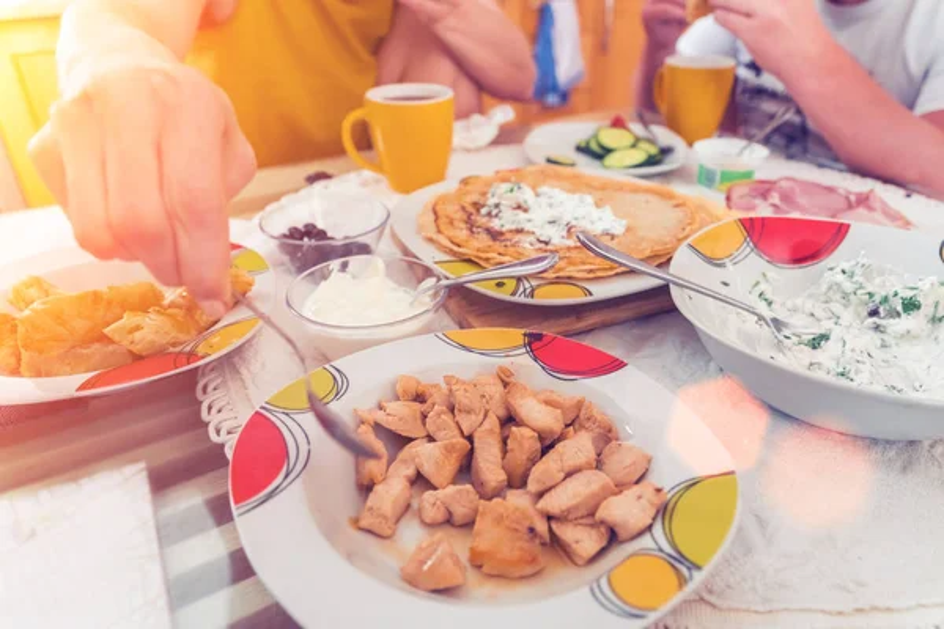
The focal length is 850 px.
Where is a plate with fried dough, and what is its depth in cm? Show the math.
Pixel: (508, 238)
Endpoints: (395, 228), (719, 219)
Apparent span = √((719 − 395)² + (228 − 219)²) = 324 px
Actual span ≈ 24.8 cm
Depth = focal length × actual span ÷ apparent span = 850 × 24.8 ÷ 324 = 65.1 cm
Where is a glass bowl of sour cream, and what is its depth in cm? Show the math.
Pixel: (365, 302)
Endpoints: (290, 308), (446, 294)
Apparent span = √((446 − 290)² + (308 − 294)²) = 157 px
Actual span ≈ 10.1 cm
Depth = focal length × actual span ÷ apparent span = 850 × 10.1 ÷ 157 = 54.7 cm
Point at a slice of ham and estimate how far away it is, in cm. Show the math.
Pixel: (814, 202)
Endpoints: (727, 192), (910, 220)
Apparent span = √((910 − 727)² + (220 − 192)²) = 185 px
Actual span ≈ 15.1 cm
Depth = focal length × actual span ÷ apparent span = 850 × 15.1 ÷ 185 = 69.4 cm
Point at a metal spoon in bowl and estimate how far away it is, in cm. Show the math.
Pixel: (685, 283)
Endpoints: (578, 239), (817, 334)
Apparent span = √((817 − 578)² + (334 − 239)²) = 257 px
Actual span ≈ 16.7 cm
Depth = focal length × actual span ÷ apparent span = 850 × 16.7 ÷ 257 = 55.2 cm
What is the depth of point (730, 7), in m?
0.796
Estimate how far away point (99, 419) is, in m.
0.499
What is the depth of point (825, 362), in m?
0.489
